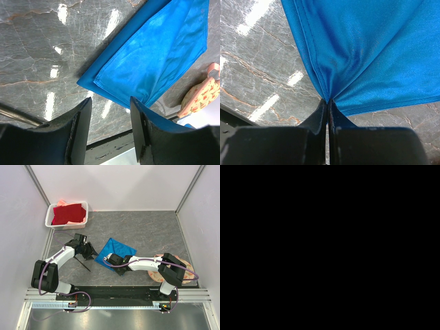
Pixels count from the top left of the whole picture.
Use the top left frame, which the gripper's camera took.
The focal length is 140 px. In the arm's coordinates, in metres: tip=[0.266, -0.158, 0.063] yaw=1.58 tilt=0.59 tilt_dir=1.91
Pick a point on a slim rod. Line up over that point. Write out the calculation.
Slim rod: pixel (17, 115)
Spot straight below the gripper: (91, 78)
Offset right in the image: about -0.097 m
Offset up in the image: about -0.022 m
Image right, in the arm's axes = (cos(yaw), sin(yaw)) = (cos(1.58), sin(1.58)) = (-0.009, 1.000)
Image up, in the arm's axes = (-sin(yaw), cos(yaw)) = (-1.000, -0.009)
Move = offset right * image right + offset up * image up = -0.097 * (-0.009, 1.000) + (-0.022) * (-1.000, -0.009) = (0.023, -0.097) m
Goal = tip + move = (0.266, -0.158) + (0.023, -0.097) = (0.289, -0.255) m
Distance to move = sqrt(0.023^2 + (-0.097)^2) = 0.100 m
Lined up before the move (within 0.02 m)? 0.100 >= 0.02, so no
